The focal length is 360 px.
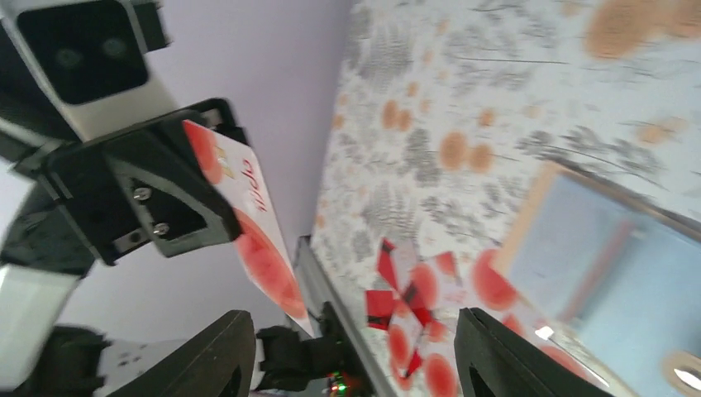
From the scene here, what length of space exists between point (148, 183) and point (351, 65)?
0.510m

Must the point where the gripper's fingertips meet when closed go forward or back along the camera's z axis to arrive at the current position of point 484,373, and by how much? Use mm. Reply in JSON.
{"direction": "back", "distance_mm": 18}

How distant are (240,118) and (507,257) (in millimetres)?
542

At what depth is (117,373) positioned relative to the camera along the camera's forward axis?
41.0 centimetres

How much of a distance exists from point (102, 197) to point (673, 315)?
0.313 m

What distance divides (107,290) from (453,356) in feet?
2.270

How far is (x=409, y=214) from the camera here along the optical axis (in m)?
0.441

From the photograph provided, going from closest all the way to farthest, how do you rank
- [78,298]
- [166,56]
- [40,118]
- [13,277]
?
[40,118]
[13,277]
[166,56]
[78,298]

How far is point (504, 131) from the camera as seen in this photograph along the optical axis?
1.028 feet

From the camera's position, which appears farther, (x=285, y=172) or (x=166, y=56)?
(x=285, y=172)

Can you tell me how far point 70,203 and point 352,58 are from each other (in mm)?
516

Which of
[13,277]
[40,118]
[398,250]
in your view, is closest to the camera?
[40,118]

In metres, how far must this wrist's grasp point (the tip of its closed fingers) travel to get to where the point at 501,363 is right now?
0.039

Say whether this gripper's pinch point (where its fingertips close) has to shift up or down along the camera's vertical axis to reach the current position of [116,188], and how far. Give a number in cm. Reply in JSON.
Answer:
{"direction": "up", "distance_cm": 4.1}

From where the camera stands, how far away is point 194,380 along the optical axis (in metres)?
0.063

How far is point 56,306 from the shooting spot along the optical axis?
12.03 inches

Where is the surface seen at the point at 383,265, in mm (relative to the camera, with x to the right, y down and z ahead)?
(44, 87, 491)

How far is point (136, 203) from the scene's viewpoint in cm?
17.2

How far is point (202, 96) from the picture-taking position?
24.56 inches

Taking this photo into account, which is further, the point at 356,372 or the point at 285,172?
the point at 285,172

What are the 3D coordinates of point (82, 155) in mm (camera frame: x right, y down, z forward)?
(-127, -22, 165)

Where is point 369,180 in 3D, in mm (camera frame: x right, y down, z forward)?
(26, -32, 540)

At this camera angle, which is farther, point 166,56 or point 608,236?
point 166,56

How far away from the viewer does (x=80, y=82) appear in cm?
16.2

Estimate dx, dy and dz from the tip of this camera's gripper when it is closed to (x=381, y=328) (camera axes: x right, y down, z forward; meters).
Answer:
(0.039, 0.143, 0.399)

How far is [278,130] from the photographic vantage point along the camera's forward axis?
2.309 feet

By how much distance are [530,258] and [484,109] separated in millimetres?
144
